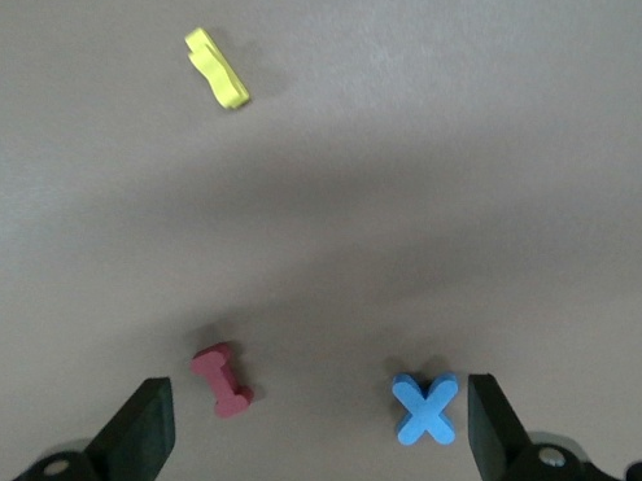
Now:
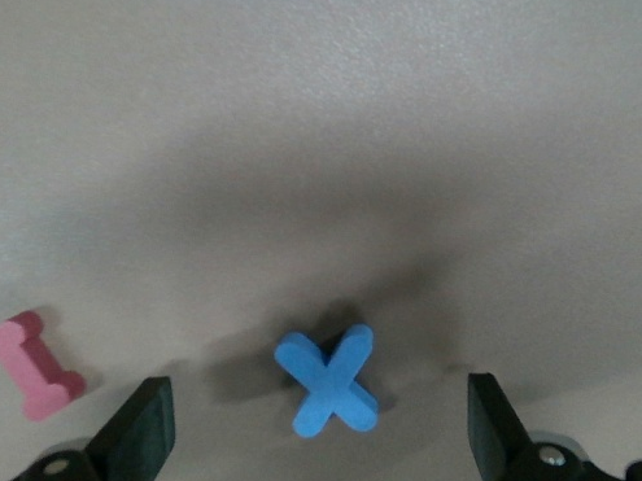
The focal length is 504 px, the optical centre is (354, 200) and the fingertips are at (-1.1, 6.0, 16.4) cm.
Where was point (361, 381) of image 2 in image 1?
[446, 410]
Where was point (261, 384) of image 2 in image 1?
[375, 406]
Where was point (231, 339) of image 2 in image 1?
[358, 373]
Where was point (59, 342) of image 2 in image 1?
[241, 366]
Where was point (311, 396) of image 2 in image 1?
[413, 418]
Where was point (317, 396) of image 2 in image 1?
[416, 418]
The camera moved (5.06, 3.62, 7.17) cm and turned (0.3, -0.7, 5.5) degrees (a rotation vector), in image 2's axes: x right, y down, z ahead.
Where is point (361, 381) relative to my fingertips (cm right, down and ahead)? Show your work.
Match in image 1: (446, 410)
Lens distortion: small
Without the rotation = (446, 410) rotated by (-0.3, 0.7, -5.5) degrees = (473, 404)
Disparity in x = 473 − 361 = 112 px
Pixels from centre = 473 − 354 = 119 px
Depth = (focal length × move right − pixels from centre × move ahead) / disparity = (504 × 5.06 − 119 × 7.17) / 112 = (2550.24 − 853.23) / 112 = 1697.01 / 112 = 15.2 cm
Right of the camera = (x − centre x) × depth / focal length = (361 − 354) × 15.2 / 504 = 0.2 cm
Down from the camera = (y − centre y) × depth / focal length = (381 − 200) × 15.2 / 504 = 5.5 cm
From the fingertips = (right, down, depth) − fingertips = (0.2, 5.5, 15.2) − (-1.1, 6.0, 16.4) = (1.3, -0.5, -1.2) cm
If I closed now, would that point be between the fingertips? yes
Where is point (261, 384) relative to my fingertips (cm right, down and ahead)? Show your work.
Match in image 1: (375, 406)
Lens distortion: small
Without the rotation = (375, 406) rotated by (-0.3, 0.7, -5.5) degrees = (401, 406)
Disparity in x = 401 − 261 = 140 px
Pixels from centre = 401 − 354 = 47 px
Depth = (focal length × move right − pixels from centre × move ahead) / disparity = (504 × 5.06 − 47 × 7.17) / 140 = (2550.24 − 336.99) / 140 = 2213.25 / 140 = 15.8 cm
Right of the camera = (x − centre x) × depth / focal length = (261 − 354) × 15.8 / 504 = -2.9 cm
Down from the camera = (y − centre y) × depth / focal length = (384 − 200) × 15.8 / 504 = 5.8 cm
From the fingertips = (right, down, depth) − fingertips = (-2.9, 5.8, 15.8) − (-1.1, 6.0, 16.4) = (-1.8, -0.2, -0.6) cm
If I closed now, would that point be between the fingertips? yes
